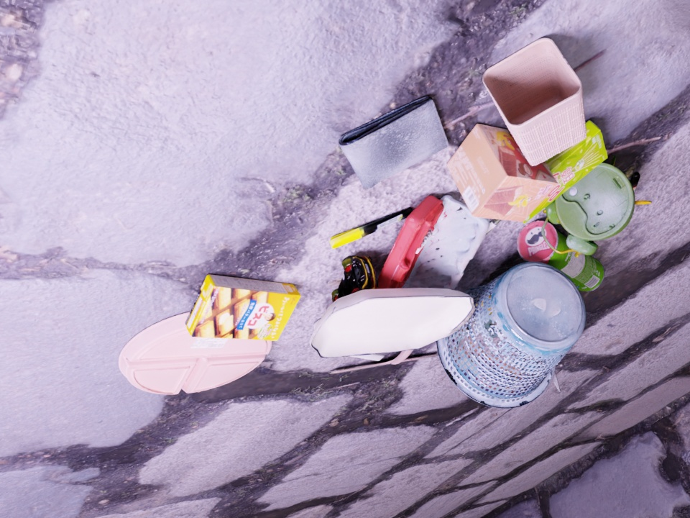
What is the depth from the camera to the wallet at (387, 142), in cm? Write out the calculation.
Edge pixels: (349, 163), (440, 117)
Physical size across the line of sight ≈ 12.1 cm
Size in pixels = sqrt((440 - 349)^2 + (163 - 117)^2) = 102 px
Focal length ≈ 660 px
Depth = focal length * physical size / size in pixels = 660 * 12.1 / 102 = 78.3 cm
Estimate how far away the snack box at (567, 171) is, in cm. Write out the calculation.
Edge pixels: (526, 220), (604, 143)
Physical size across the line of sight ≈ 15.6 cm
Size in pixels = sqrt((604 - 526)^2 + (220 - 143)^2) = 110 px
Depth = focal length * physical size / size in pixels = 660 * 15.6 / 110 = 93.6 cm
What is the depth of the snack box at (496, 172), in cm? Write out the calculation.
Edge pixels: (475, 124), (554, 197)
Physical size across the line of sight ≈ 13.8 cm
Size in pixels = sqrt((554 - 475)^2 + (197 - 124)^2) = 108 px
Depth = focal length * physical size / size in pixels = 660 * 13.8 / 108 = 84.3 cm
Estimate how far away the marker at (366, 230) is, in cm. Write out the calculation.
Edge pixels: (330, 243), (412, 210)
Physical size across the line of sight ≈ 12.3 cm
Size in pixels = sqrt((412 - 330)^2 + (243 - 210)^2) = 88 px
Depth = focal length * physical size / size in pixels = 660 * 12.3 / 88 = 92.3 cm
